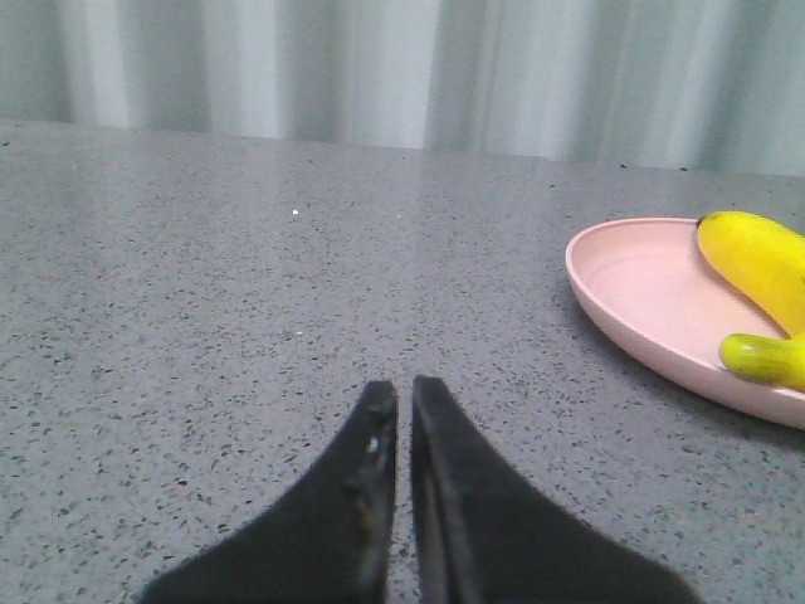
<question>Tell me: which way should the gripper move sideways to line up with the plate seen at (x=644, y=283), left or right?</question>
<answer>right</answer>
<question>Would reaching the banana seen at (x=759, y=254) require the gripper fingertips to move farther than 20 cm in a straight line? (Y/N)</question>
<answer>Y</answer>
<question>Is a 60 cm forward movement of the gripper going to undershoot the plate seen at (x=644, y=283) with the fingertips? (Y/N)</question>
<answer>N</answer>
